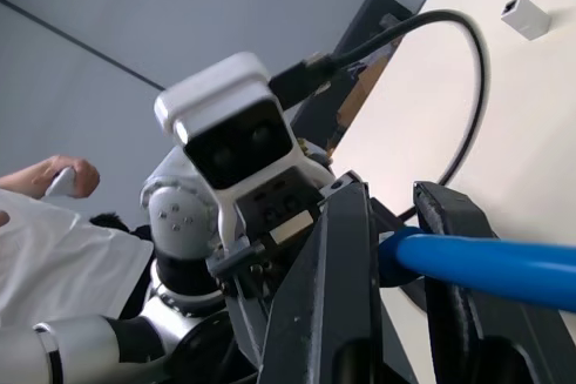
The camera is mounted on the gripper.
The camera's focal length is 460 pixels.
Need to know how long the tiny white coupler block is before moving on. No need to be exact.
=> 4 cm
